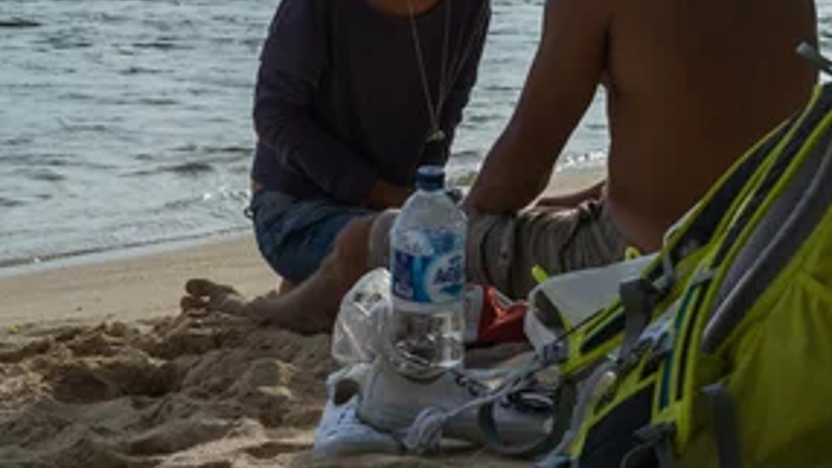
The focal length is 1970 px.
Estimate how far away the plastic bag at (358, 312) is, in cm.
425.8
